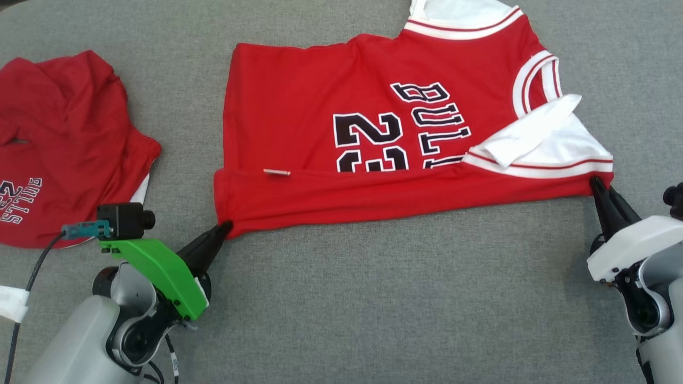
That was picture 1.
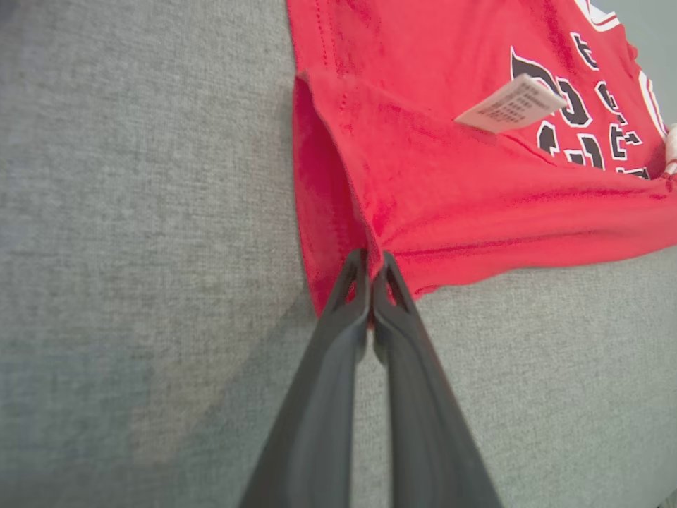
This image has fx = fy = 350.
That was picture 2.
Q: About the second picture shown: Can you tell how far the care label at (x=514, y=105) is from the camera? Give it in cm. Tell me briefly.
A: 14.8 cm, roughly.
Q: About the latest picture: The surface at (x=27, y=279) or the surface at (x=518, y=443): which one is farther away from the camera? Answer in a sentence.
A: The surface at (x=518, y=443) is farther.
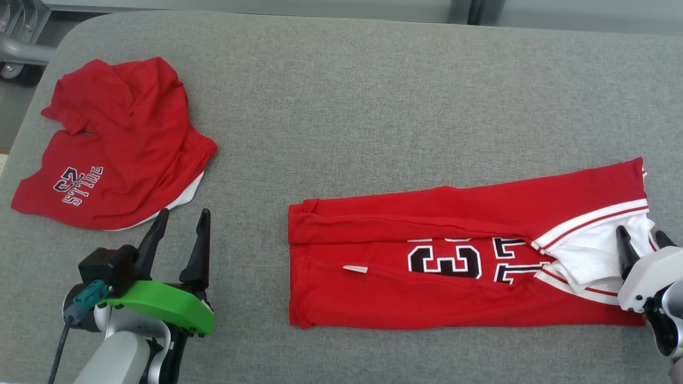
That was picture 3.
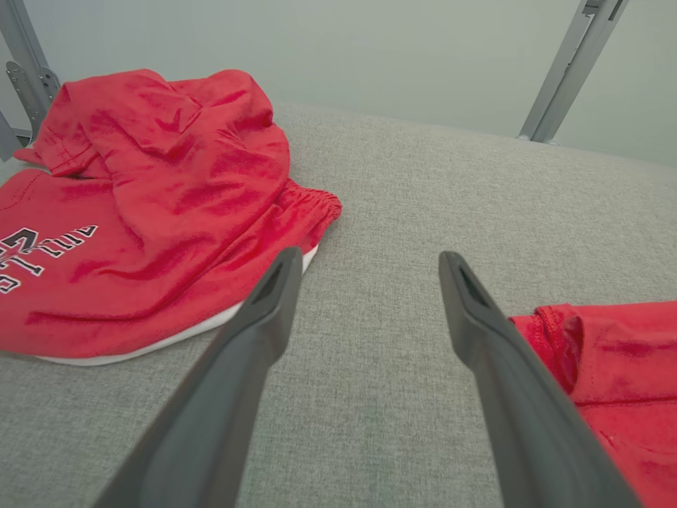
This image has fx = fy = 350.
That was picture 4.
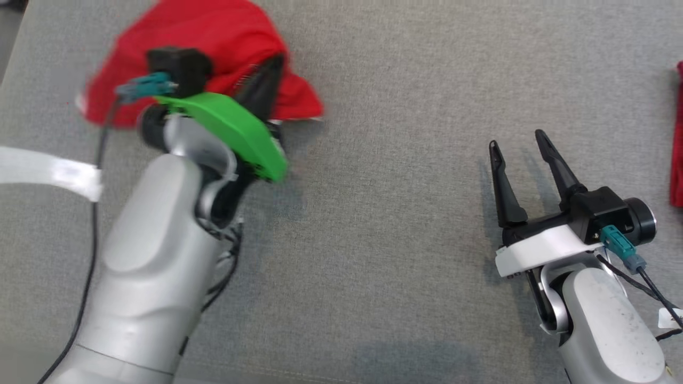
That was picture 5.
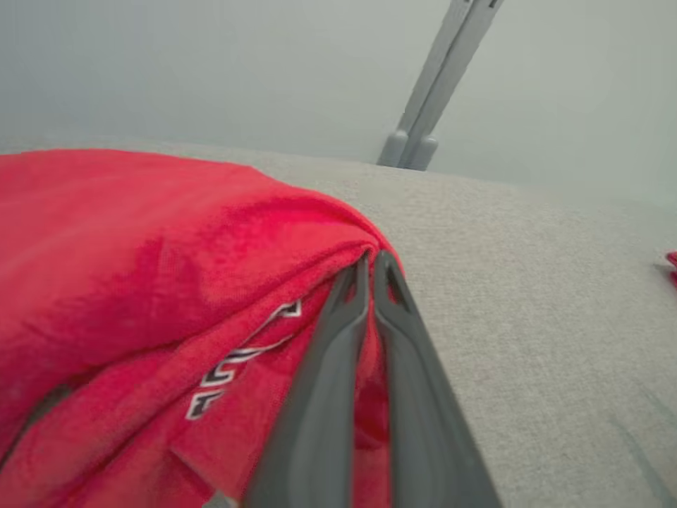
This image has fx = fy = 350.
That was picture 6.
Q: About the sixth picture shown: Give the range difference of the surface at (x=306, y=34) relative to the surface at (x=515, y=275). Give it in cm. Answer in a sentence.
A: The gap is 19.9 cm.
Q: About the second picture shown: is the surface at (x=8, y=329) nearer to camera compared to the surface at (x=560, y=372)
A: Yes
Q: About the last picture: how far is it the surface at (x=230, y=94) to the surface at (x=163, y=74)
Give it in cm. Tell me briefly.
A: Estimated: 9.0 cm.
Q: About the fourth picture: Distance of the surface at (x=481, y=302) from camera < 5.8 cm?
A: No
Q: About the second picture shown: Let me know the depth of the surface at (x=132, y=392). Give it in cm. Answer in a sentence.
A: It's roughly 8.4 cm from the lens.
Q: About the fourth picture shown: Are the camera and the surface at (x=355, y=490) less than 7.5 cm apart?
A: No
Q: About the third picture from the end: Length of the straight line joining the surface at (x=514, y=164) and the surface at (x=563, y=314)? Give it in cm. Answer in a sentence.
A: It comes to 19.2 cm.
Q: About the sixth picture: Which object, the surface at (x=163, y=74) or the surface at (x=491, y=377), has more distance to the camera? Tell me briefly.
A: The surface at (x=163, y=74), by depth.
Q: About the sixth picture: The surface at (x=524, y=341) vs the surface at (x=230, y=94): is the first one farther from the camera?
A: No
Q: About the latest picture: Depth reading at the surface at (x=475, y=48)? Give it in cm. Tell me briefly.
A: Depth: 50.5 cm.
